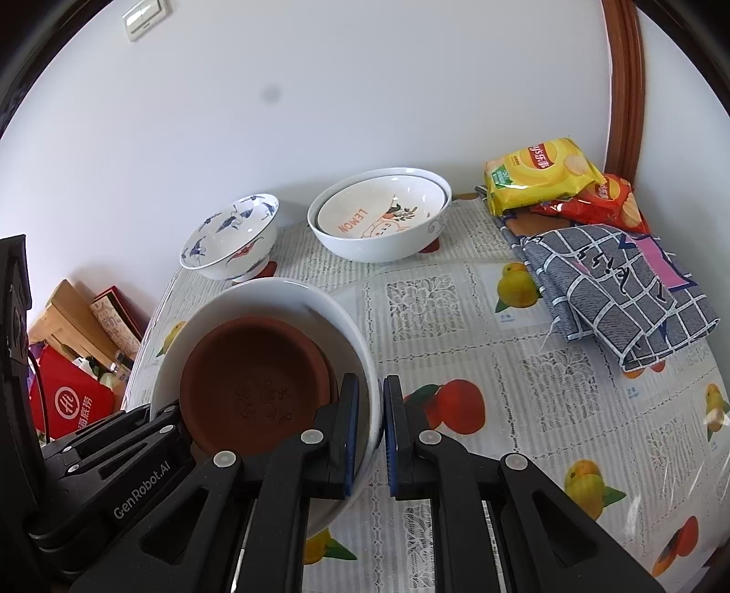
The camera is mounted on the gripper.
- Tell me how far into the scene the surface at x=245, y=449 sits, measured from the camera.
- about 10.8 cm
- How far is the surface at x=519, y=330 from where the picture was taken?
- about 26.8 cm
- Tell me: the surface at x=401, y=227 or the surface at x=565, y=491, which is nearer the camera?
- the surface at x=565, y=491
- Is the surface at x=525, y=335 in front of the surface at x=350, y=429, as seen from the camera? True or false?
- false
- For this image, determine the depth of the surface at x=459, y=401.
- about 23.9 cm
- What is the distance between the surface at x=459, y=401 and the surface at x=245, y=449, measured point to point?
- about 19.1 cm
